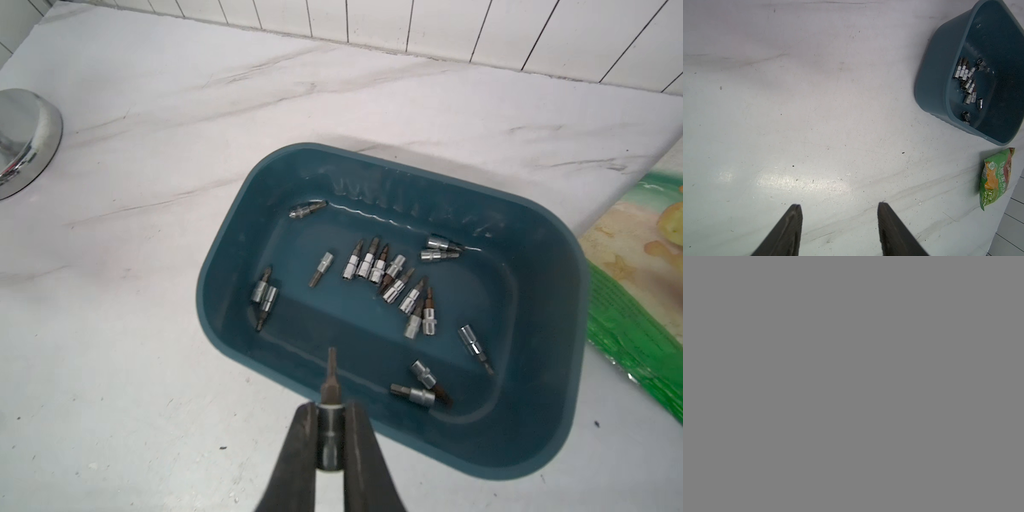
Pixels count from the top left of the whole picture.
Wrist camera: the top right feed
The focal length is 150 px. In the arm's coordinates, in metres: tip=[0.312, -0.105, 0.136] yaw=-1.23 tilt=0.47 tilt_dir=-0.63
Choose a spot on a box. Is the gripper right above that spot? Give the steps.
Box: at (934, 86)
Going straight down, the gripper lands at: (798, 146)
Gap right in the picture ~ 0.191 m
Gap up in the picture ~ 0.077 m
Picture right, in the arm's axes = (cos(yaw), sin(yaw)) = (cos(-1.23), sin(-1.23)) = (0.334, -0.942)
Picture up, in the arm's axes = (-sin(yaw), cos(yaw)) = (0.942, 0.334)
Move = gap right * picture right + gap up * picture up = 0.191 * (0.334, -0.942) + 0.077 * (0.942, 0.334) = (0.136, -0.154) m
Goal = tip + move = (0.312, -0.105) + (0.136, -0.154) = (0.448, -0.259) m
Length of the move = sqrt(0.136**2 + (-0.154)**2) = 0.205 m
Lined up (within 0.02 m)? 0.205 >= 0.02, so no
